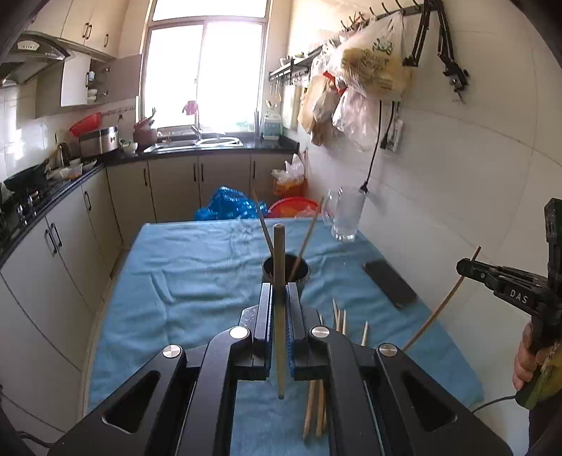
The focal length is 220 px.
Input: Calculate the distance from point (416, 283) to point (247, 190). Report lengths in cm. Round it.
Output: 127 centimetres
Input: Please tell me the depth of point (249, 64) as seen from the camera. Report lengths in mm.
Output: 1601 millimetres
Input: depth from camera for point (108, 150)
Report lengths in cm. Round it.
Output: 111 centimetres
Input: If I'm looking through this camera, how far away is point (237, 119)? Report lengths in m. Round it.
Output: 1.82 metres
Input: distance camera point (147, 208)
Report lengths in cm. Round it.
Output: 141 centimetres
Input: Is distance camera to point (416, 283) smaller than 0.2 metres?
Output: Nope
